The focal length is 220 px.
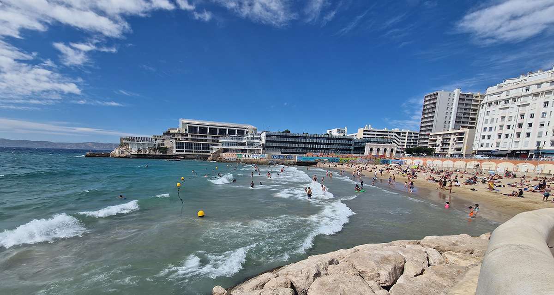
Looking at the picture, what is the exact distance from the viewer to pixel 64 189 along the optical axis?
89.9 feet

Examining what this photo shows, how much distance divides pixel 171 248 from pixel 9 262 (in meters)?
7.04

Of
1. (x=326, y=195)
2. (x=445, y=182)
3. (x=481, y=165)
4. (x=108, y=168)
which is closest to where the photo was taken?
(x=326, y=195)

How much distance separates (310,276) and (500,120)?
241 feet

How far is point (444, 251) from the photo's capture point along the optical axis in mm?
8633

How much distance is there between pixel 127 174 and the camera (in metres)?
46.2

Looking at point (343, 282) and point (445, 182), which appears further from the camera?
point (445, 182)

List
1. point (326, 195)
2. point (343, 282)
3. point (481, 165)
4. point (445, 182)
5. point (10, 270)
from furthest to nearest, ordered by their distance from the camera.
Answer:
point (481, 165) → point (445, 182) → point (326, 195) → point (10, 270) → point (343, 282)

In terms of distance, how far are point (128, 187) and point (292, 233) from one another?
27.1m

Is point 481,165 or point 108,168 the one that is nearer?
point 481,165

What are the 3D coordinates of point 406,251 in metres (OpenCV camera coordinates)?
(4.81, 3.84, 8.15)

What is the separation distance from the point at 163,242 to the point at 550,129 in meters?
70.1

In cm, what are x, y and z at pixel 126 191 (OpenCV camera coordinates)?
(-1879, 547, 2745)

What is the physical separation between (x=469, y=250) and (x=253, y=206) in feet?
50.0

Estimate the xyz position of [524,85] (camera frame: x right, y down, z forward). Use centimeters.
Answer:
(5887, -1484, 5244)

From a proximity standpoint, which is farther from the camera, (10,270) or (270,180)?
(270,180)

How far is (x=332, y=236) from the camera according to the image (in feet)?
44.1

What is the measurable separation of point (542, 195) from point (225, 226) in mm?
36060

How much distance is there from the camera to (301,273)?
265 inches

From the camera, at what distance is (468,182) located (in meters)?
34.0

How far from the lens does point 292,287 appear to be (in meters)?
6.59

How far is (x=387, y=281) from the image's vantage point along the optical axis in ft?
21.7

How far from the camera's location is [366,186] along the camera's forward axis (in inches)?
1398
